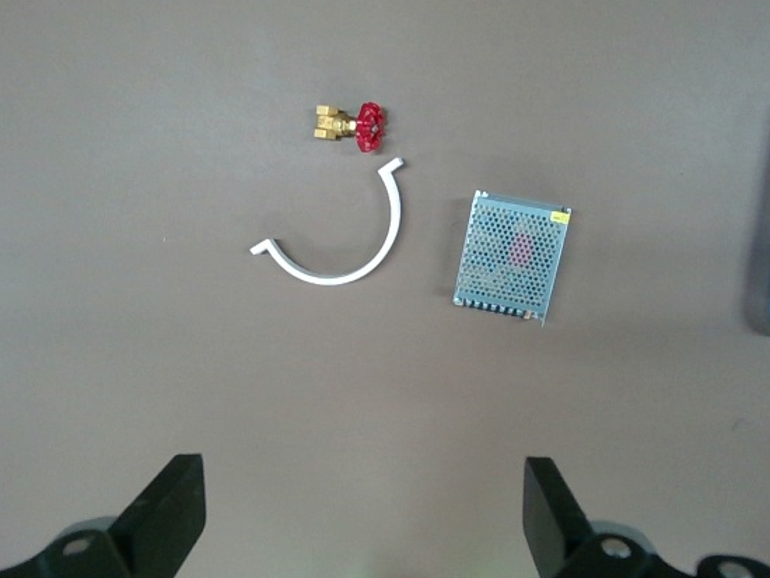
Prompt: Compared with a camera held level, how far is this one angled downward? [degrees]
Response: 76°

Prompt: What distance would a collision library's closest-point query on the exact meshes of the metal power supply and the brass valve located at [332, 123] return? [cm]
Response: 14.4 cm

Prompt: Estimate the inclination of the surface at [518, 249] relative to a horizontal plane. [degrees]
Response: 4°

